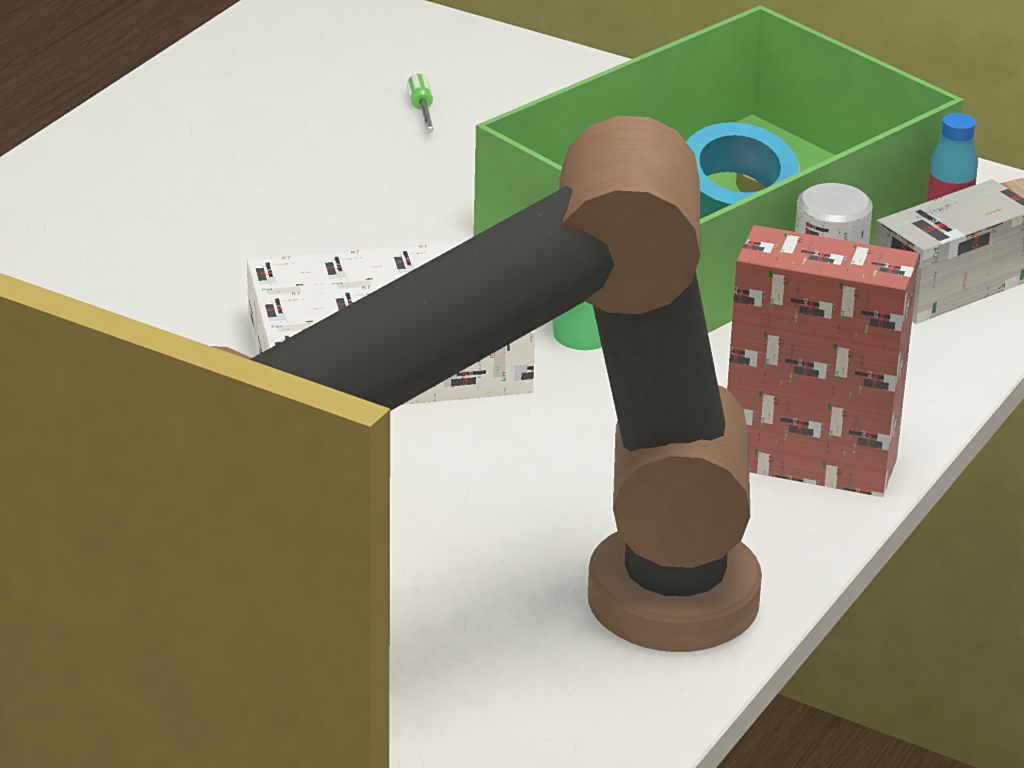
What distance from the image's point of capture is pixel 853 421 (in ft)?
8.39

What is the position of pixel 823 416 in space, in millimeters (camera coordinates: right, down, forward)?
(255, 27, 2563)

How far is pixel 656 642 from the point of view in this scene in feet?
7.88

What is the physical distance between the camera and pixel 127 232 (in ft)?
9.58

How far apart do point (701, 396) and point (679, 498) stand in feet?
0.26

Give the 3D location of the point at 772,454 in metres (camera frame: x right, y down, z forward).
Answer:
(0.216, 0.058, 2.597)

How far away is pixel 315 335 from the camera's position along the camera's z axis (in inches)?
85.16

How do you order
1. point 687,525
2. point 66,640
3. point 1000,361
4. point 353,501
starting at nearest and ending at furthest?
1. point 353,501
2. point 66,640
3. point 687,525
4. point 1000,361

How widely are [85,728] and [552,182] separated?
1.03 metres

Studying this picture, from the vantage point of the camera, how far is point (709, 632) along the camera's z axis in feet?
7.87

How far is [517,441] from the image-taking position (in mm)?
2645

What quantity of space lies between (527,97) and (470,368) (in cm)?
56.0

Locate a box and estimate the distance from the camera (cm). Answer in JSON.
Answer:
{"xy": [960, 246], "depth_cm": 280.2}

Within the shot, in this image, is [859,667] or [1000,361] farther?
[859,667]

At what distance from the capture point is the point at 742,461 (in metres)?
2.36

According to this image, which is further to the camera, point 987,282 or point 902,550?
point 902,550

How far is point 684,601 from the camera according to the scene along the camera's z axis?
240.4 cm

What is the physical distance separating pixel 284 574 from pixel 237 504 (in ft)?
0.15
